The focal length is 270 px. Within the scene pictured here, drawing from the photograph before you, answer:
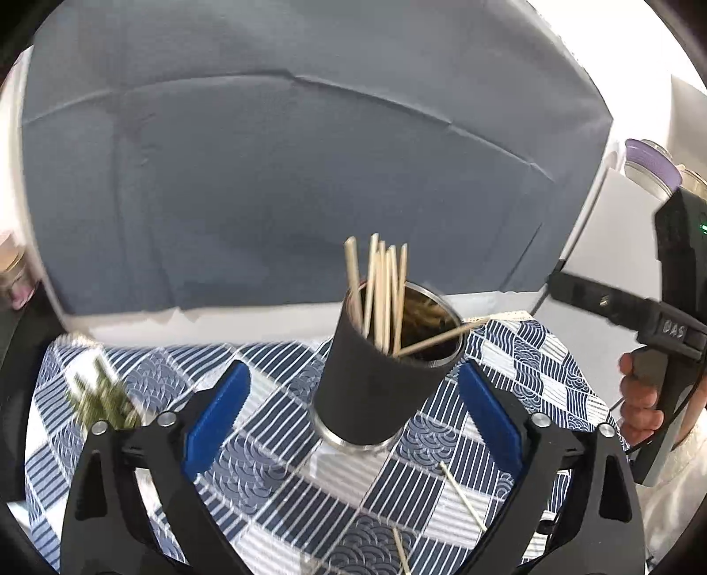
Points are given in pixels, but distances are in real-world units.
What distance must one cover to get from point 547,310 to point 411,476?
2.614 ft

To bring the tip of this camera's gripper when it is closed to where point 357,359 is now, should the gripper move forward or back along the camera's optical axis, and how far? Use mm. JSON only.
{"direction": "forward", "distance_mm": 58}

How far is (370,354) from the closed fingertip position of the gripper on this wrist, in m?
0.052

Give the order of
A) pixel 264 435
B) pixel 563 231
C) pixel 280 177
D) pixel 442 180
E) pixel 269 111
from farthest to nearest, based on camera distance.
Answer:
pixel 563 231, pixel 442 180, pixel 280 177, pixel 264 435, pixel 269 111

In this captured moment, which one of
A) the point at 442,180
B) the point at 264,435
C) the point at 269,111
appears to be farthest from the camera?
the point at 442,180

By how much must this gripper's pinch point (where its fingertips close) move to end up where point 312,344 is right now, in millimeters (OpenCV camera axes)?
(-54, 42, 236)

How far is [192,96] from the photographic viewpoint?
0.184 meters

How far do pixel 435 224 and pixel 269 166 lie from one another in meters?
0.259

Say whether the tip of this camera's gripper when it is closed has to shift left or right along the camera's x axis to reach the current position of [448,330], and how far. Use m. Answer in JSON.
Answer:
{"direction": "right", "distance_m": 0.087}

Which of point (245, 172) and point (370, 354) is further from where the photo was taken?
point (245, 172)

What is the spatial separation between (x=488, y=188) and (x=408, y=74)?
0.234 meters

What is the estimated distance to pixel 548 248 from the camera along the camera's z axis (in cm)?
58.7

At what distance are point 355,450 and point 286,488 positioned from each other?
88 mm

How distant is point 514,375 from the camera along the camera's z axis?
0.397 metres

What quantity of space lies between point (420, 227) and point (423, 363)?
0.881ft

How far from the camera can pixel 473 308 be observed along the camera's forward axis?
0.593 metres

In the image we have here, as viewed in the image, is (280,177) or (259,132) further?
(280,177)

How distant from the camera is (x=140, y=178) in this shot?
0.698ft

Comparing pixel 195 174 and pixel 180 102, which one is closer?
pixel 180 102

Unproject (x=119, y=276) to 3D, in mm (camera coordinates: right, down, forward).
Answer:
(-314, -17, 268)

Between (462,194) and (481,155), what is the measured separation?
0.071 metres

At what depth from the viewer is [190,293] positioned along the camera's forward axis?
33.1 centimetres

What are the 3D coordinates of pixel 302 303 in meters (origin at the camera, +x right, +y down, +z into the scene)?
(-0.077, 0.023, 0.417)

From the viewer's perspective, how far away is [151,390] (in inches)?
9.39

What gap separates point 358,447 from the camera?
25.7 cm

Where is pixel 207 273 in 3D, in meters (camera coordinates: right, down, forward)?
(-0.191, -0.020, 0.322)

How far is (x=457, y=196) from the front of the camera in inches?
14.92
